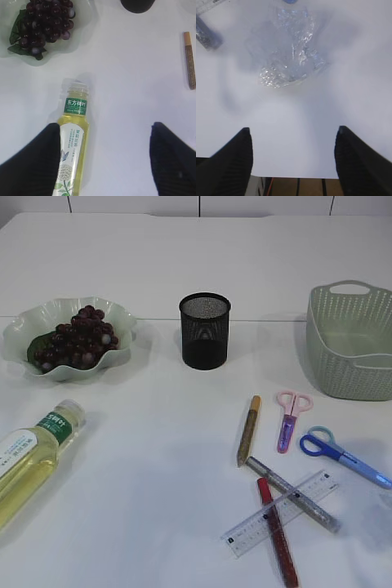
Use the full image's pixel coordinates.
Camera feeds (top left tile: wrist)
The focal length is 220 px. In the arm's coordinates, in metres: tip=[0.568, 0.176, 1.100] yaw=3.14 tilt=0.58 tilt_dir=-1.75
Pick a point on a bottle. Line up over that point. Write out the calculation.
Bottle: at (72, 141)
Spot straight below the gripper: (84, 128)
Offset right in the picture ≈ -0.020 m
Offset up in the picture ≈ -0.021 m
Picture right, in the arm's axes = (cos(yaw), sin(yaw)) = (cos(3.14), sin(3.14)) = (-1.000, 0.002)
Picture up, in the arm's axes = (-sin(yaw), cos(yaw)) = (-0.002, -1.000)
Move = offset right × picture right + offset up × picture up = -0.020 × (-1.000, 0.002) + (-0.021) × (-0.002, -1.000) = (0.020, 0.021) m
New position = tip + move = (0.568, 0.176) + (0.020, 0.021) = (0.588, 0.197) m
Distance to move = √(0.020² + 0.021²) = 0.029 m
Lined up already (within 0.02 m)? 0.029 ≥ 0.02, so no
